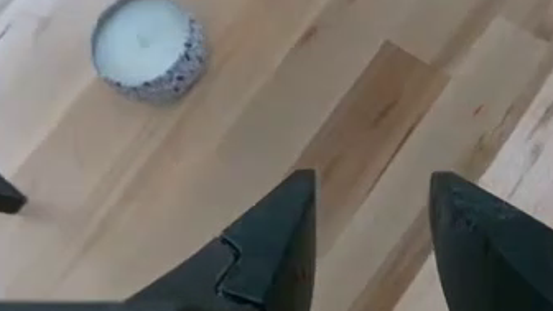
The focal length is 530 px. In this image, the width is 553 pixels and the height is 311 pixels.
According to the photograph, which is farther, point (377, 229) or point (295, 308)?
point (377, 229)

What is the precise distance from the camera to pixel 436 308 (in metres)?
0.271

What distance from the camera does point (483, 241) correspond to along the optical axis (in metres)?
0.076

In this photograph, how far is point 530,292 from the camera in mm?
63

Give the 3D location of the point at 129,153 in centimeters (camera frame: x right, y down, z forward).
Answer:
(-8.6, -0.2, 32.4)

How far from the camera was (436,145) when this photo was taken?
28.8cm

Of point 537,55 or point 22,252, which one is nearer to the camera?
point 537,55

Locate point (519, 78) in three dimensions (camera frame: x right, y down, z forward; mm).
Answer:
(137, -43, 287)

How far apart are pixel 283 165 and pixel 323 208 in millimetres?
33

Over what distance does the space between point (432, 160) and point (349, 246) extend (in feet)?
0.211

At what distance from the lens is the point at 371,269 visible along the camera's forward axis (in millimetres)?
282

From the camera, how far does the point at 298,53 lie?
316 mm

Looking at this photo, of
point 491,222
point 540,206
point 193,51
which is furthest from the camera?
point 193,51

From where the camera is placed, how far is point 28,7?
36.1 centimetres

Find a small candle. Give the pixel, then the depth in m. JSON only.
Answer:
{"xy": [145, 45], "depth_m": 0.302}

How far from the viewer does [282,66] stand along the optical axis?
1.038 ft

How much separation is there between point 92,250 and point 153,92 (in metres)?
0.096

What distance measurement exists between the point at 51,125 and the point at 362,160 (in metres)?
0.191
